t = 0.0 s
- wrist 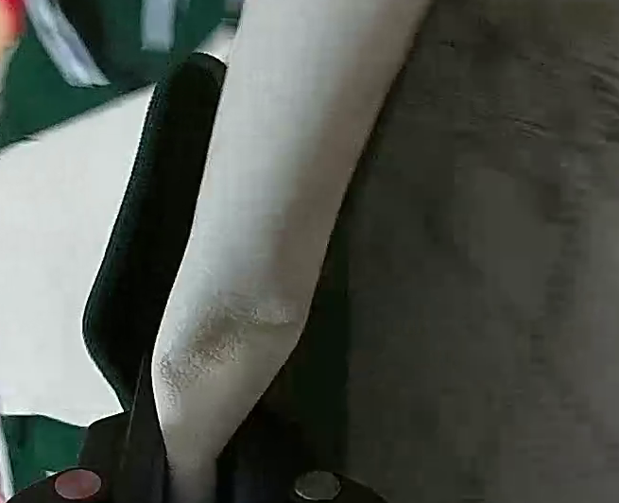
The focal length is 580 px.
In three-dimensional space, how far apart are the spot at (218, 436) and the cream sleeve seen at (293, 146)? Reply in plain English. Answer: That's roughly 0.045m.
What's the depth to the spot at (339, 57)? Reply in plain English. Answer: About 0.076m from the camera.
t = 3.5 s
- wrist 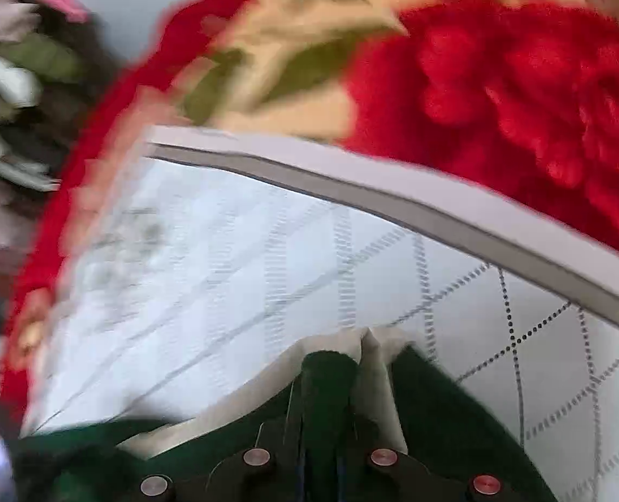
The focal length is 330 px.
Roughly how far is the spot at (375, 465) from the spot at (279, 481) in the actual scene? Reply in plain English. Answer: About 0.024m, straight-line.
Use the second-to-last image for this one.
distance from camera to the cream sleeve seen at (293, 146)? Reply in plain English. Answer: 0.078m from the camera.
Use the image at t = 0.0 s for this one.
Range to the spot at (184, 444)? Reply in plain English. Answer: It's about 0.084m away.
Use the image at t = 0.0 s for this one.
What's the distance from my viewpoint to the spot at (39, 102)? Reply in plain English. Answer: About 0.385m.
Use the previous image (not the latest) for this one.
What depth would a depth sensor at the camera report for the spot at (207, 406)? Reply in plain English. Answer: It's roughly 0.084m from the lens.
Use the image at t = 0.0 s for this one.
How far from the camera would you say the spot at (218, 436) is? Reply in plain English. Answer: I'd estimate 0.086m.
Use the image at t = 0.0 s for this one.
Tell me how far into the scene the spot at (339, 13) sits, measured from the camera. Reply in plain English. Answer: The spot at (339, 13) sits about 0.074m away.
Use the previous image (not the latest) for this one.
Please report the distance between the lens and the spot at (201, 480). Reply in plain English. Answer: It's about 0.086m away.
